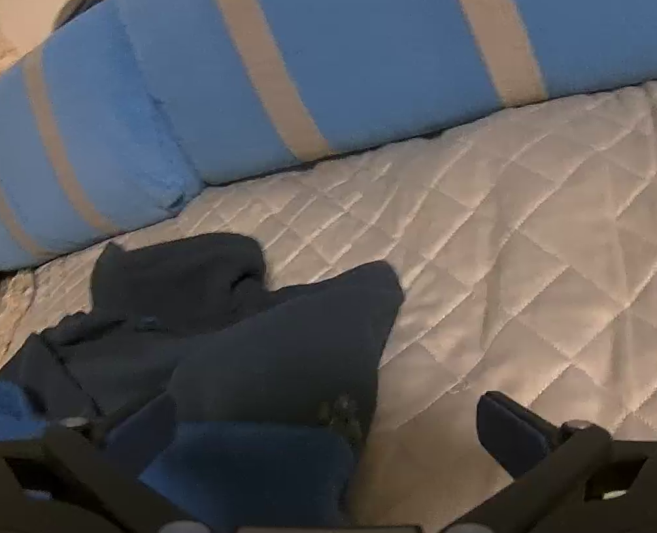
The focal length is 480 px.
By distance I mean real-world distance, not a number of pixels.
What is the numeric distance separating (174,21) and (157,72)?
6.9 centimetres

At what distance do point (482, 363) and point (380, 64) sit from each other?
0.272 meters

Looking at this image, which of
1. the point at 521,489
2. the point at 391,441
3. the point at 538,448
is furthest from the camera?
the point at 391,441

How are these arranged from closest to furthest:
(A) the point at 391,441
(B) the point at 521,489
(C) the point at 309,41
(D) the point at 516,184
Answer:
(B) the point at 521,489 → (A) the point at 391,441 → (D) the point at 516,184 → (C) the point at 309,41

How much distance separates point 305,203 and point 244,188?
0.400ft

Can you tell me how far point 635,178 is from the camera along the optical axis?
27.0 cm

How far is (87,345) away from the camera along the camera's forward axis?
0.436 metres

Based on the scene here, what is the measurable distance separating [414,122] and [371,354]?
0.248 metres

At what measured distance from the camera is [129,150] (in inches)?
22.63

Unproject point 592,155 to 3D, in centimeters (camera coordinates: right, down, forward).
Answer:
(18.3, -7.8, 29.9)

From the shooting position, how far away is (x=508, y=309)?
263 millimetres

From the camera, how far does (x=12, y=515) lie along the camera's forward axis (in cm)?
5.1

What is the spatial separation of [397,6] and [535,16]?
0.112 meters

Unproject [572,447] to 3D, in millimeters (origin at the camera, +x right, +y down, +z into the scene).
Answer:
(45, 33, 78)

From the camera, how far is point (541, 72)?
35.0 centimetres

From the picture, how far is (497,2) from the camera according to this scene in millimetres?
326

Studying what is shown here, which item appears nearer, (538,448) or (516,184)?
(538,448)

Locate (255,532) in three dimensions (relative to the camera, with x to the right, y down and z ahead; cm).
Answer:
(-0.9, 3.5, 5.7)

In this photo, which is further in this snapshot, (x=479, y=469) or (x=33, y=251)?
(x=33, y=251)

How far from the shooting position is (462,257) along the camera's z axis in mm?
310

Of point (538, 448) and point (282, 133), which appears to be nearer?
point (538, 448)

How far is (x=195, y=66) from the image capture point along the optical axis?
0.475 metres

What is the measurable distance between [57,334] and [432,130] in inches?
17.06
